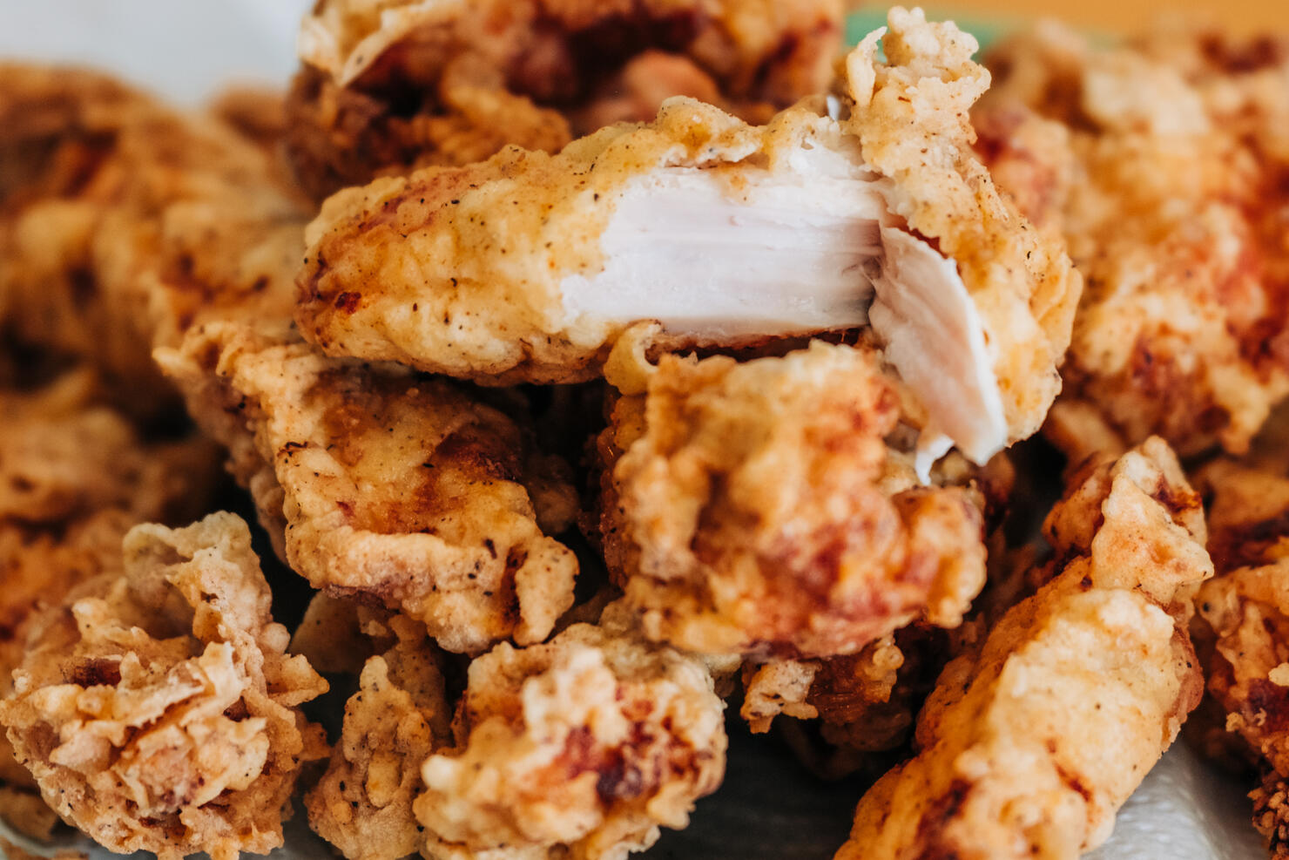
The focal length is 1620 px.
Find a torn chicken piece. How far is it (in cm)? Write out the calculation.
Pixel: (389, 483)
Endpoints: (161, 351), (571, 602)
Span in pixels = sqrt((571 - 161)^2 + (602 - 351)^2) = 481 px
Physical span ≈ 6.0 cm
Depth = focal length * physical span / span in pixels = 1620 * 6.0 / 481 = 20.2 cm
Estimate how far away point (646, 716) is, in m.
0.18
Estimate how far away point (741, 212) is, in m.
0.19
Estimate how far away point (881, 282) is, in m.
0.19
